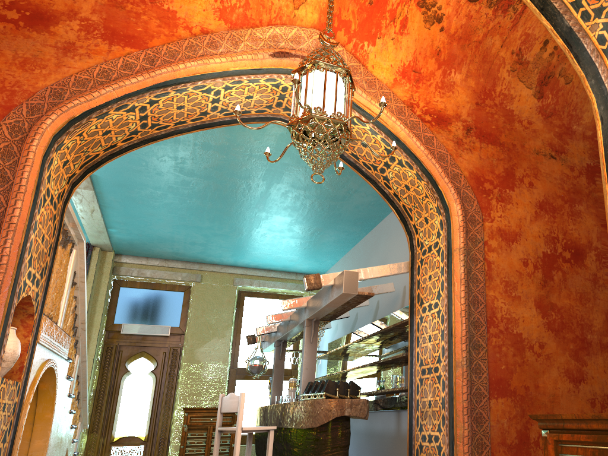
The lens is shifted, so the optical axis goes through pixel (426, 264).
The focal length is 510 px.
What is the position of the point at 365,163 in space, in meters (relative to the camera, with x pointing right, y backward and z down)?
(-0.74, -6.04, -1.20)

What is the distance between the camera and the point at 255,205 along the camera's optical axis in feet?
27.6

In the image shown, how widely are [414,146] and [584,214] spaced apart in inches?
92.8

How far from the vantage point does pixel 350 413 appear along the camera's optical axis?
5.60 metres

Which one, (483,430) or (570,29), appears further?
(483,430)

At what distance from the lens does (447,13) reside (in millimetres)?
5322

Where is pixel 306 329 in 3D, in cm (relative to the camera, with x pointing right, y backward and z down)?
(-161, -688, 88)

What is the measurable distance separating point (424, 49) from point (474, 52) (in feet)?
1.94

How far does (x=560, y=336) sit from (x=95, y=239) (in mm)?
9005

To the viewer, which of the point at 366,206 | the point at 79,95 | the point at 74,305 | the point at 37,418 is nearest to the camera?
the point at 79,95

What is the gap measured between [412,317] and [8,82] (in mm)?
4236

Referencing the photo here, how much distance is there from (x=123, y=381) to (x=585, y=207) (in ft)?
31.9

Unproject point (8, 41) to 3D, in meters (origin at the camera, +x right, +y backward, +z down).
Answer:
(-3.27, -3.92, -1.72)

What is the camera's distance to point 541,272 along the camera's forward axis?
569 centimetres

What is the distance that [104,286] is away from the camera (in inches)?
404

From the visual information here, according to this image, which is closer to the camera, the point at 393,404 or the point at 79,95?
the point at 79,95

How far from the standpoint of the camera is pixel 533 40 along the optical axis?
5755mm

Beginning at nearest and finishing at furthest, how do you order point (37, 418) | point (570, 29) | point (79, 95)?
1. point (570, 29)
2. point (79, 95)
3. point (37, 418)

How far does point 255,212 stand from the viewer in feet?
28.5

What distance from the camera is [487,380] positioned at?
5000mm

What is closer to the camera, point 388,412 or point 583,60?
point 583,60

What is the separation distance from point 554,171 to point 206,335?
8.55m

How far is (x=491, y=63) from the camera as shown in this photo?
18.9 feet
